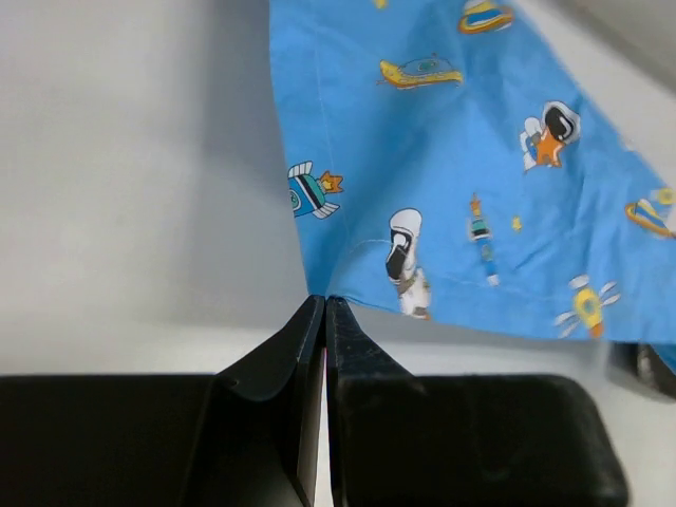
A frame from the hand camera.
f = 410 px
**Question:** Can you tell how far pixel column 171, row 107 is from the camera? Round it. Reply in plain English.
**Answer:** Somewhere near 0.25 m.

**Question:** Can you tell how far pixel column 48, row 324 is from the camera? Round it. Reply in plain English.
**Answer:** Somewhere near 0.23 m.

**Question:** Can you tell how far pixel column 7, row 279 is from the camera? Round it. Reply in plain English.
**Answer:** Somewhere near 0.22 m.

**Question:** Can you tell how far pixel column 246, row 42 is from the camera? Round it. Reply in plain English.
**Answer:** Somewhere near 0.27 m.

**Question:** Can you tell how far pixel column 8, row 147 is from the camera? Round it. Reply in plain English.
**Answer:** Somewhere near 0.22 m.

